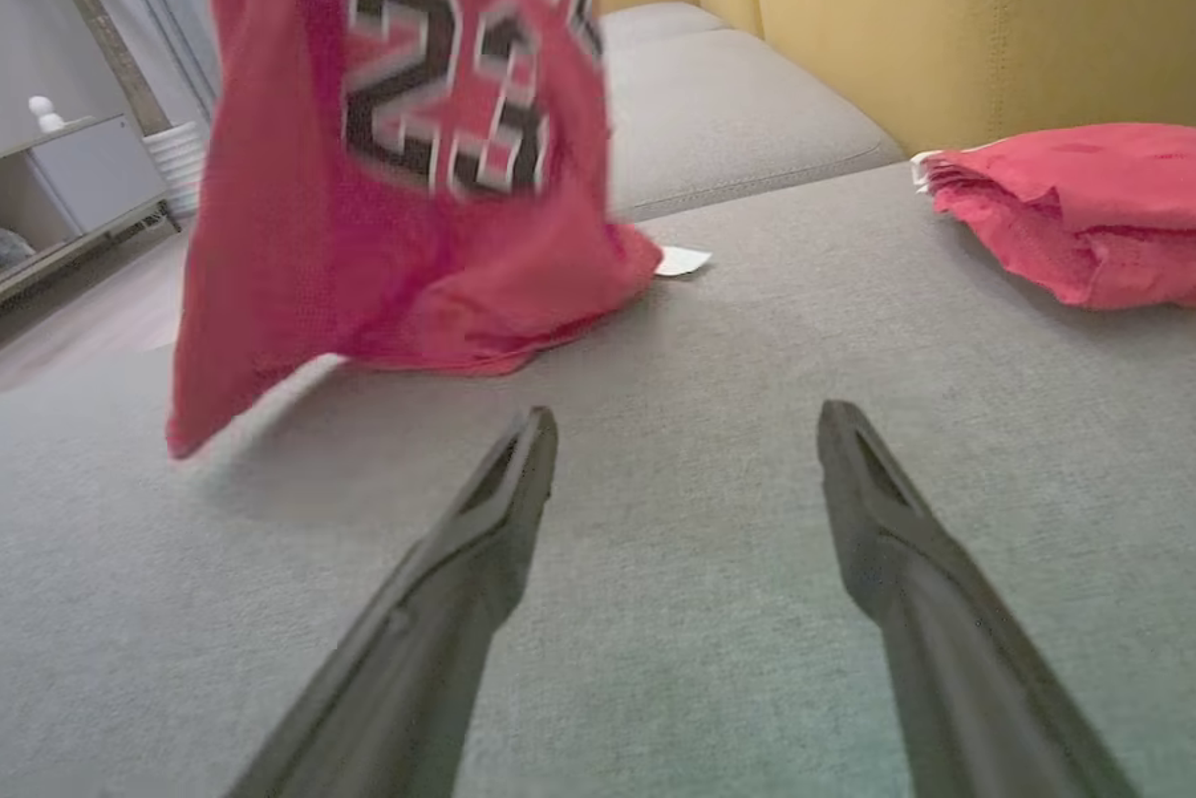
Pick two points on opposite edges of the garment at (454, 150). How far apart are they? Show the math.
Real span ≈ 13.7 cm
Edge pixels: (207, 150), (609, 150)
Span in the image = 609 − 207 = 402 px
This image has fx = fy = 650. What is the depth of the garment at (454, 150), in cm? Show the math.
Depth = focal length × real span ÷ span in the image = 650 × 13.7 ÷ 402 = 22.2 cm
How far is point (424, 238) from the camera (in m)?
0.272
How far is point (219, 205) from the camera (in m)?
0.222
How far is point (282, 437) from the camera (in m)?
0.298
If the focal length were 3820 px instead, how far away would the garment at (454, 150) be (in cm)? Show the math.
Depth = focal length × real span ÷ span in the image = 3820 × 13.7 ÷ 402 = 130.2 cm
